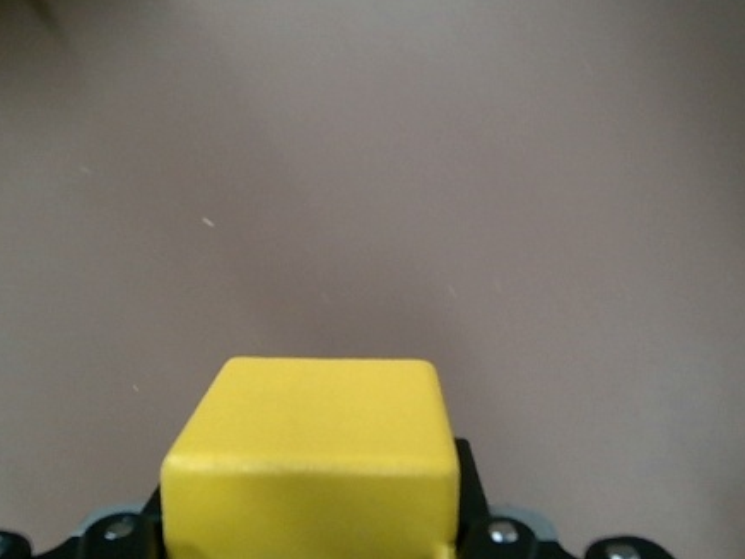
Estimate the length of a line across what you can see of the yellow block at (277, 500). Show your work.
Actual span: about 5.2 cm
Edge pixels: (163, 500), (457, 500)
Span in pixels = 457 - 163 = 294 px
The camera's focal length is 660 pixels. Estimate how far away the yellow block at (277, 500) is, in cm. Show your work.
Depth = focal length * actual span / span in pixels = 660 * 5.2 / 294 = 11.7 cm
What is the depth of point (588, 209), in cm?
48.6
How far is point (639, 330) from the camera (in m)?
0.496
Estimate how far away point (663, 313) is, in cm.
49.3
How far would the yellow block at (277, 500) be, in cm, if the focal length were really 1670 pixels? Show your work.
Depth = focal length * actual span / span in pixels = 1670 * 5.2 / 294 = 29.5 cm
